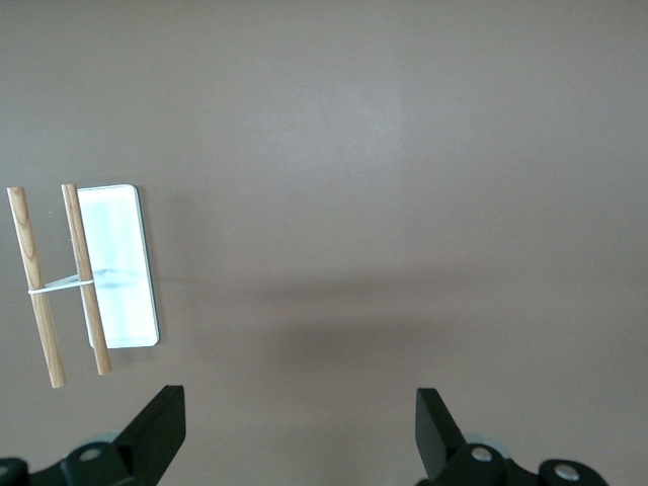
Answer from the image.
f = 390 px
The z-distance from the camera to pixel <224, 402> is 0.602m.
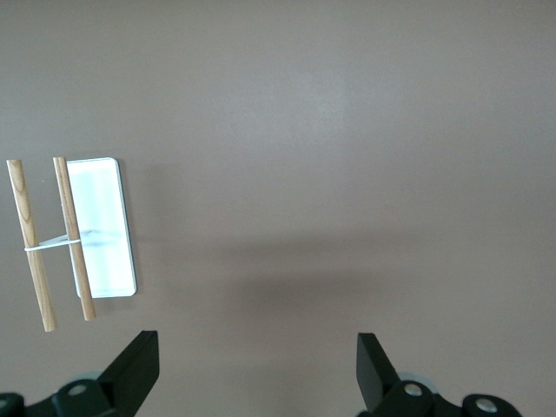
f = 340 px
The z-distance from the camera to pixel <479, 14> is 0.492m.
